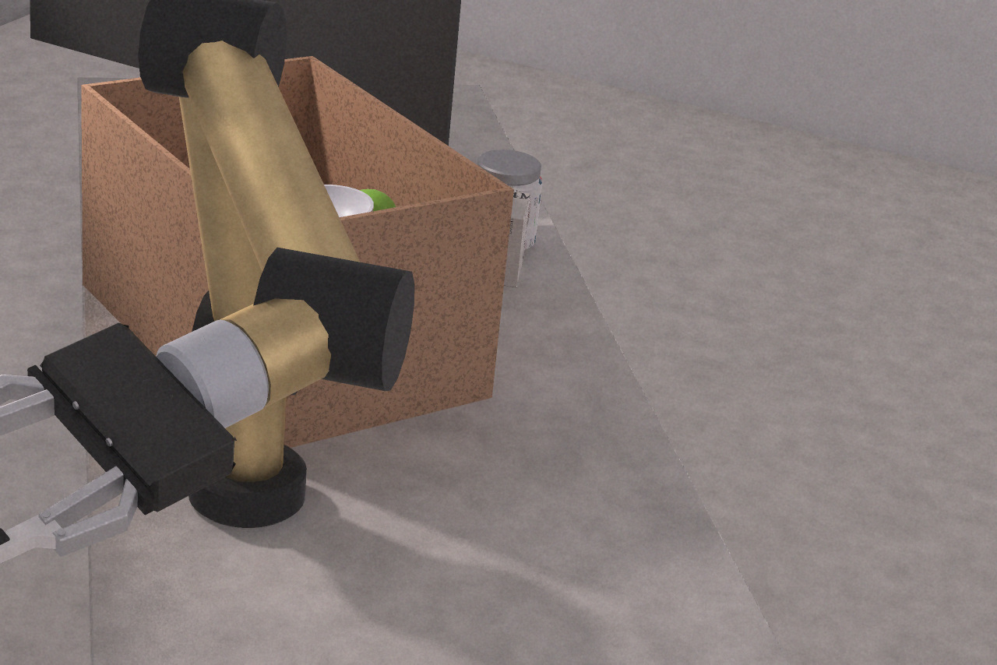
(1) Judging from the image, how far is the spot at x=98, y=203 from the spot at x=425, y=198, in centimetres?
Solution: Straight line: 33 centimeters.
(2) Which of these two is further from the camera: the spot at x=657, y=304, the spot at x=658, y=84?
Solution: The more distant is the spot at x=658, y=84.
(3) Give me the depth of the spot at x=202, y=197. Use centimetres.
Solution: 144 centimeters or so.
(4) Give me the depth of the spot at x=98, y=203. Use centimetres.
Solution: Depth: 192 centimeters.
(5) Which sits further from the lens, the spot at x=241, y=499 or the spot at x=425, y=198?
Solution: That would be the spot at x=425, y=198.
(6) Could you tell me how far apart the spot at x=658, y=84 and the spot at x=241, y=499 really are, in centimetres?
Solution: My estimate is 380 centimeters.
